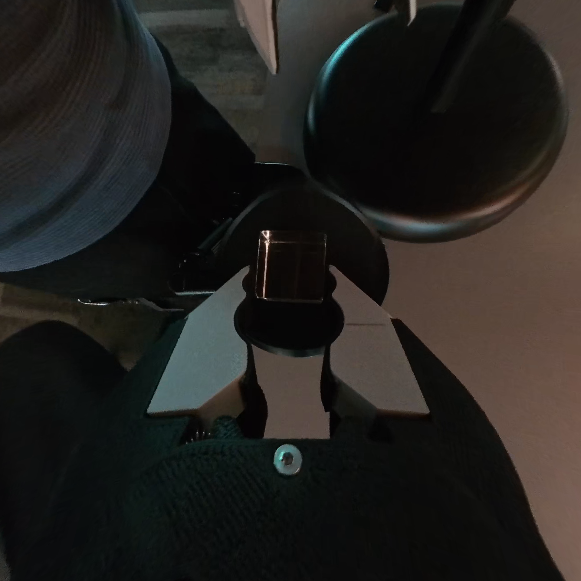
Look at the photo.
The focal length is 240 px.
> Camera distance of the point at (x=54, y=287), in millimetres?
Depth: 315 millimetres.
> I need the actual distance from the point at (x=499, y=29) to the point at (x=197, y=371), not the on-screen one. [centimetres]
Estimated: 38.7 centimetres.
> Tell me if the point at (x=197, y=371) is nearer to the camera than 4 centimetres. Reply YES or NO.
NO
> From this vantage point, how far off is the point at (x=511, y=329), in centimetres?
The point at (x=511, y=329) sits about 22.8 centimetres away.
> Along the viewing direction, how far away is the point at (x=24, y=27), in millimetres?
The depth is 151 millimetres.
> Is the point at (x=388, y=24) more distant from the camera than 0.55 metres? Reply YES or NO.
NO
